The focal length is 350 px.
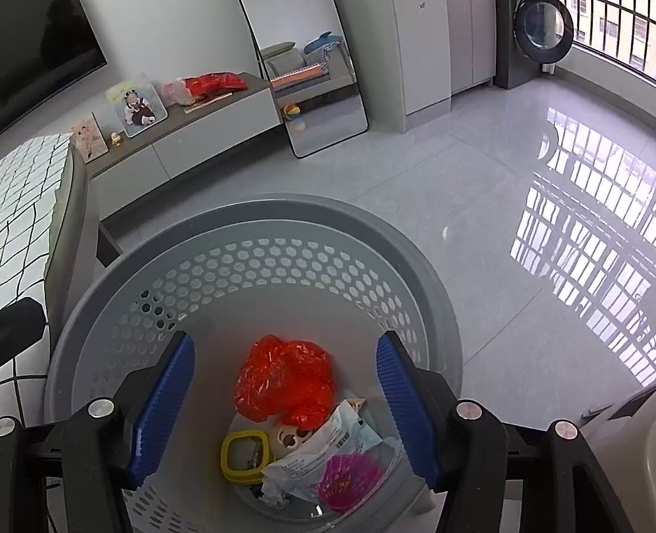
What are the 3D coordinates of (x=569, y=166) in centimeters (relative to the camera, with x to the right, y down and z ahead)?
(113.1, -44.2, 130.5)

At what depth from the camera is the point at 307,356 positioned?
1.195ft

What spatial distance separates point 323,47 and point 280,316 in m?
1.45

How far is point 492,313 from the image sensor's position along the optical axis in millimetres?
930

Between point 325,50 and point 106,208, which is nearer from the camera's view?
point 106,208

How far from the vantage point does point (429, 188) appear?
1312 mm

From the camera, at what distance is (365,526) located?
11.3 centimetres

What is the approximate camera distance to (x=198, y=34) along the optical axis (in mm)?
1187

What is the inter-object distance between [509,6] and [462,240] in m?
1.50

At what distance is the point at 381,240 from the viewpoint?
22.6 centimetres

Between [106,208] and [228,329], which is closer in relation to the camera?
[228,329]

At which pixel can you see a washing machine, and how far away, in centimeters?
(536, 32), 155.3 centimeters

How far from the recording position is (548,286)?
0.95 metres

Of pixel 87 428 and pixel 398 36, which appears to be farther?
pixel 398 36

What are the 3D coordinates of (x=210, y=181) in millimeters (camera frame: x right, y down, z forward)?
(-549, -404, 1571)

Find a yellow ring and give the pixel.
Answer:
(246,456)

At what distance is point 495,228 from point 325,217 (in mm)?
1059

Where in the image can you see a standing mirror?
(283, 8)

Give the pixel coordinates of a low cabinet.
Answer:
(196, 118)

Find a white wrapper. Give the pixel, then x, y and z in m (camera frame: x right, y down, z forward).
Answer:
(324,445), at (0.000, 0.180, 0.323)

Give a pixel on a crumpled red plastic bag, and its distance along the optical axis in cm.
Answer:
[286,377], 34.3 cm

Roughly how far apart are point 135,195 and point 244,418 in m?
1.21

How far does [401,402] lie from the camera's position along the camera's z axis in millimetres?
94
